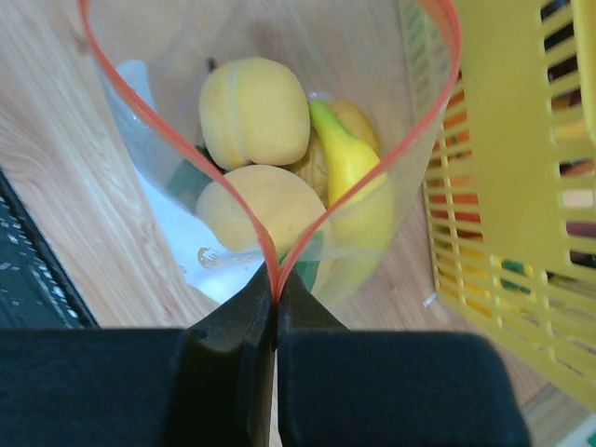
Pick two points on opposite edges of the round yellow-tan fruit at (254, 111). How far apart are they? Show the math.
True size ≈ 5.8 cm
Edge pixels: (199, 117), (307, 107)
Size in the image = √((307 − 199)² + (117 − 107)²) = 108 px
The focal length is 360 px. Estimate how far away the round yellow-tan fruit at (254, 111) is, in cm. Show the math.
Depth = focal length × true size ÷ size in the image = 360 × 5.8 ÷ 108 = 19.3 cm
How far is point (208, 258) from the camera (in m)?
0.160
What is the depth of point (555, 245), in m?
0.196
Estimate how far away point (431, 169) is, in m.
0.336
